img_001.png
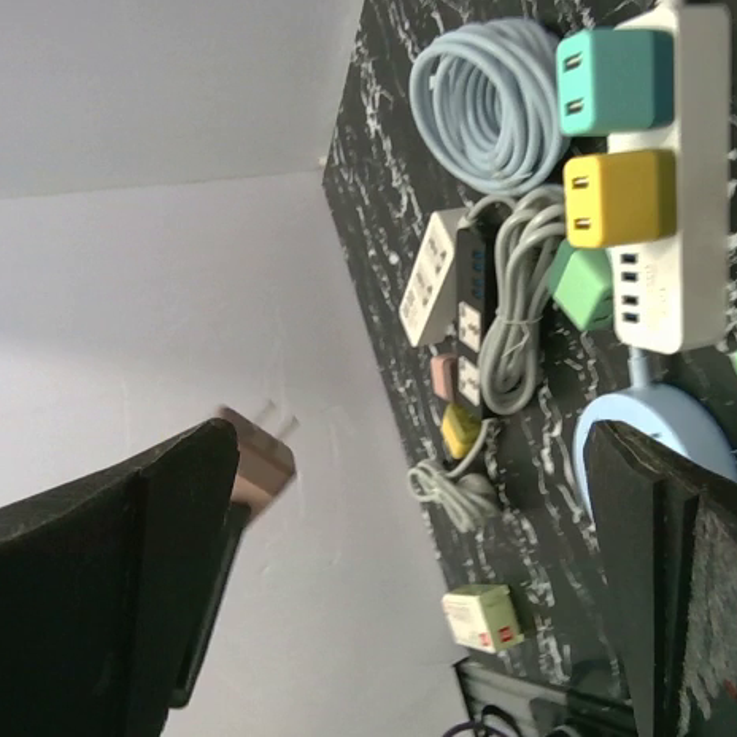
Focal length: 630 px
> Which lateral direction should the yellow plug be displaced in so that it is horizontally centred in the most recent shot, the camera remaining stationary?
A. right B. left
B.
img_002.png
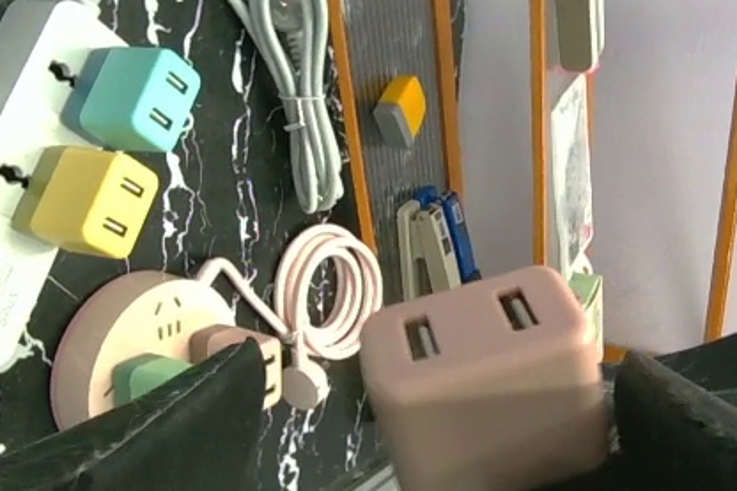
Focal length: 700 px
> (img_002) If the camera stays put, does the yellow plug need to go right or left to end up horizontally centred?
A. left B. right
B.
